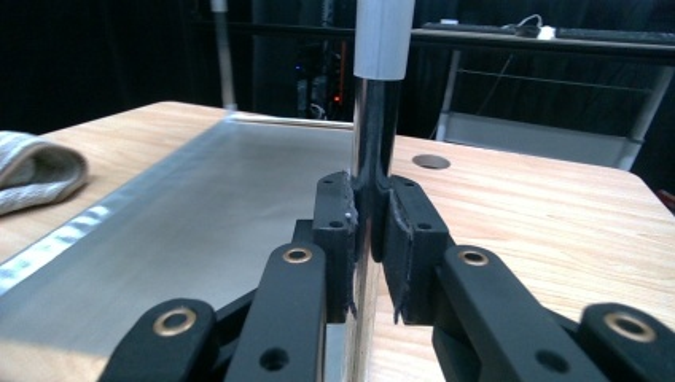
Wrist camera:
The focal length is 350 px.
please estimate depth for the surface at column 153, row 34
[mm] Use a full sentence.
The surface at column 153, row 34 sits 1304 mm from the camera.

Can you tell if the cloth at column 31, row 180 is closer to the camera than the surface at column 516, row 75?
yes

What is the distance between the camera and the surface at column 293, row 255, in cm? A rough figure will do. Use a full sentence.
From the lens, the surface at column 293, row 255 is about 7 cm away.

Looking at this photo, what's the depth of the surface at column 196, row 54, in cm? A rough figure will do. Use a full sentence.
The camera is separated from the surface at column 196, row 54 by 144 cm.

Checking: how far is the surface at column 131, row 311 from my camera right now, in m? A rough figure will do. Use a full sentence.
The z-distance from the camera to the surface at column 131, row 311 is 0.23 m.

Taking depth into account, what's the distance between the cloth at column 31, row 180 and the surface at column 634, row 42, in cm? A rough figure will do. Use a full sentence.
The vector from the cloth at column 31, row 180 to the surface at column 634, row 42 has a length of 141 cm.

